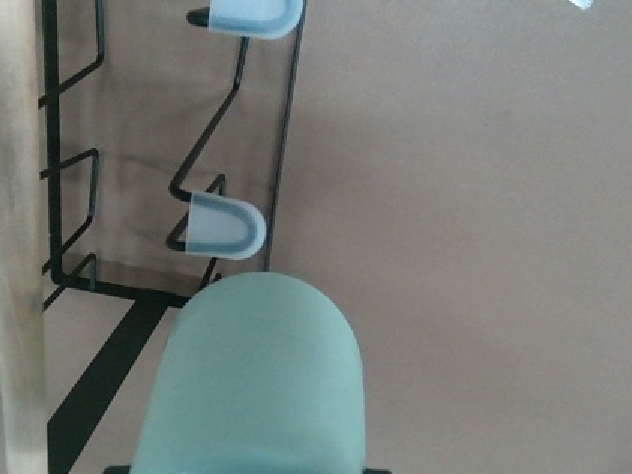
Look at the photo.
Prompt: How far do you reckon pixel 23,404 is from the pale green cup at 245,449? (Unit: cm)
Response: It's about 10.0cm.

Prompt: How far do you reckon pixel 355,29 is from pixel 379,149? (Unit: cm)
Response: It's about 6.2cm.

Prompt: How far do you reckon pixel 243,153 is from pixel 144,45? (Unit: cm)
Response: It's about 7.5cm.

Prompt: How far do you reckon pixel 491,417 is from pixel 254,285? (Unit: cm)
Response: It's about 26.1cm.

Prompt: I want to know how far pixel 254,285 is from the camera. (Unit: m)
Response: Approximately 0.187m.

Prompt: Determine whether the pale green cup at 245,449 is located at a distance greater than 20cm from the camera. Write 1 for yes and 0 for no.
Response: 0

